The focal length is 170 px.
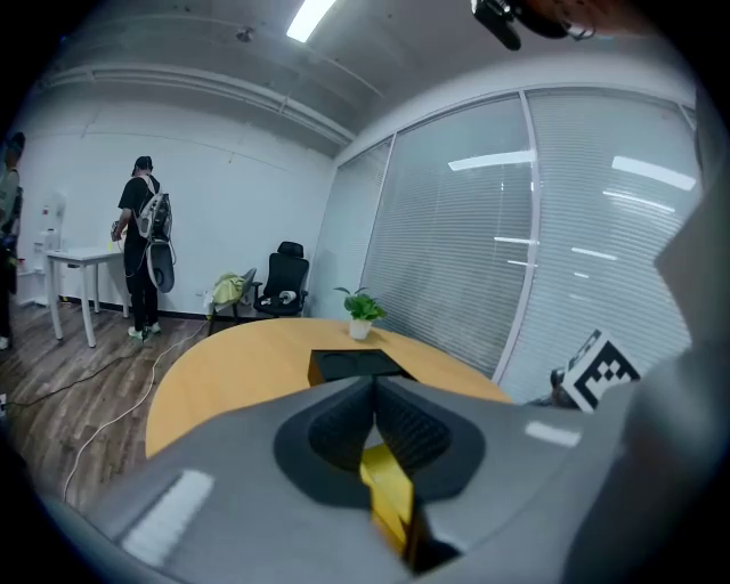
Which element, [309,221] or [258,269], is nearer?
[258,269]

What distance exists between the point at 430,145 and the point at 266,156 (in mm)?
2017

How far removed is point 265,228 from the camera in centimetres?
193.4

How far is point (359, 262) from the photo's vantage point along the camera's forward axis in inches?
56.23

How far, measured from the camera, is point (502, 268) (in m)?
0.646

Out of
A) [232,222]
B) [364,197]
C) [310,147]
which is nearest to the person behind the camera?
[364,197]

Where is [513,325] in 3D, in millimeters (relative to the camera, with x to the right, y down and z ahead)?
(601, 143, 576)

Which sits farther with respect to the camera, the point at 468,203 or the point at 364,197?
the point at 364,197

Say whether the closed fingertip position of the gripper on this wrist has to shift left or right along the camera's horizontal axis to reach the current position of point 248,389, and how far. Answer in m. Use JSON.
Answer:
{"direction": "left", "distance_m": 0.254}

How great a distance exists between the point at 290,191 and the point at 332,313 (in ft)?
5.674

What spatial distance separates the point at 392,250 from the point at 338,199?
49.08 inches

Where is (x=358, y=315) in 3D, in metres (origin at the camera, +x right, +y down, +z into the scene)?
(-0.036, 0.098, 0.684)

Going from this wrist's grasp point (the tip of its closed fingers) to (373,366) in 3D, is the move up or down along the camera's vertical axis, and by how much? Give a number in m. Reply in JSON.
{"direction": "down", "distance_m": 0.121}

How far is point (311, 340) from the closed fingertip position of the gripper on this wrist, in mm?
552

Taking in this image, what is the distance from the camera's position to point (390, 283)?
1.151 m

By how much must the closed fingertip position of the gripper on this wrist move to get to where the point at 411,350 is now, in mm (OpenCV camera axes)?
(185, 212, 618)

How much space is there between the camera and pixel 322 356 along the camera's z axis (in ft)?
1.191

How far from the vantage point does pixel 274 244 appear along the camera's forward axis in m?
2.050

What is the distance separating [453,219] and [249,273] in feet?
6.886

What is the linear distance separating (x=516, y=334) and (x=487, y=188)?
2.353ft

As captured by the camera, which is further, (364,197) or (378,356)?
(364,197)

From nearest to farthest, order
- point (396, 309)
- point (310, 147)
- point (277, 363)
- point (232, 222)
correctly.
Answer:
point (277, 363) < point (396, 309) < point (232, 222) < point (310, 147)

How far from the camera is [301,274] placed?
7.097ft

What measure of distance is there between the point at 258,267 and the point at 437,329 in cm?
216.0

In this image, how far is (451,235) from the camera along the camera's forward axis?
0.852 metres

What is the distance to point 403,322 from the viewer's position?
103.8cm

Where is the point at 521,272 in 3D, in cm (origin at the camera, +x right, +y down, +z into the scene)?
(64.9, -8.0, 58.0)
